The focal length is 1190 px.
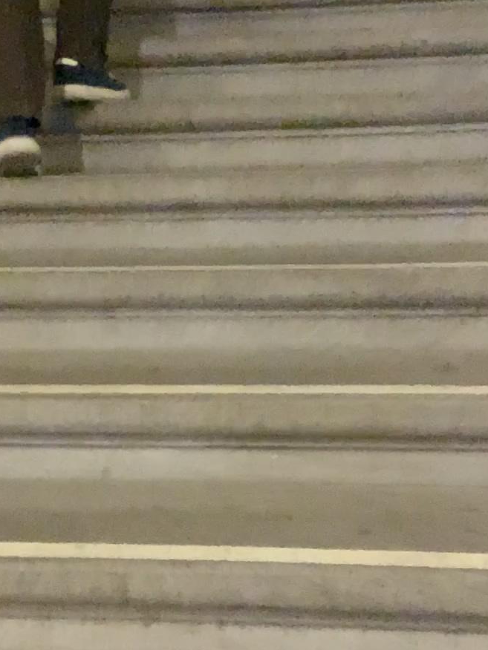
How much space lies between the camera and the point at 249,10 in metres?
3.12

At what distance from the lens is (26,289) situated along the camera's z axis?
224cm

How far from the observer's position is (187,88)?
286 centimetres

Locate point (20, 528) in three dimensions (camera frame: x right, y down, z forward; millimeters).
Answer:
(-326, 297, 1720)

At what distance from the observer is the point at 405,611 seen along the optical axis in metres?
1.56

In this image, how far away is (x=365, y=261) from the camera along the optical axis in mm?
2246

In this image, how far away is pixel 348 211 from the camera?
2.40m

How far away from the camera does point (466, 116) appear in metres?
2.65

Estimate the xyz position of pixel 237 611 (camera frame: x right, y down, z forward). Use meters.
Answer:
(-0.01, 0.38, 1.59)

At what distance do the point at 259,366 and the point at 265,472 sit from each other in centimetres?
21

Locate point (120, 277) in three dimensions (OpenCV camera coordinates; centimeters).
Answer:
(-23, -9, 225)

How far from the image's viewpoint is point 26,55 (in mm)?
2622

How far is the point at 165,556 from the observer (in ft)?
5.28
